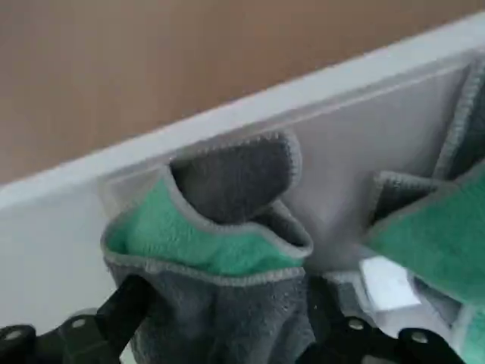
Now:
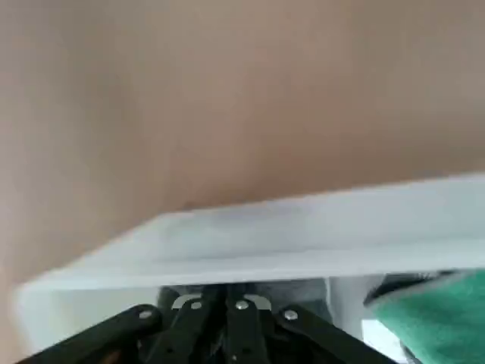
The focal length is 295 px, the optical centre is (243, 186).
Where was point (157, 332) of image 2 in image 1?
on the gripper
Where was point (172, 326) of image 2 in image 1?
on the gripper
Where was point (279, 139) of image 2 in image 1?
[212, 36]
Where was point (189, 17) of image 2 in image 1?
out of view
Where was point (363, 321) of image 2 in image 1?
[361, 261]
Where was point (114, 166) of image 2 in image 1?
[11, 120]
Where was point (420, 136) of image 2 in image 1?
out of view
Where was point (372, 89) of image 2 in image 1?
out of view
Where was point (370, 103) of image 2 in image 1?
out of view
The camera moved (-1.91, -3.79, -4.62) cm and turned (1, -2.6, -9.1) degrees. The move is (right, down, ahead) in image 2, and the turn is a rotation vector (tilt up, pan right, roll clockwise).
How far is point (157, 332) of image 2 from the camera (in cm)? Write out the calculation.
Same point in image 1: it moves with the camera, so can't triangulate
Estimated depth ~ 9.9 cm
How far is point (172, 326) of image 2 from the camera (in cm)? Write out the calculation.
Same point in image 1: it moves with the camera, so can't triangulate
Estimated depth ~ 9.2 cm
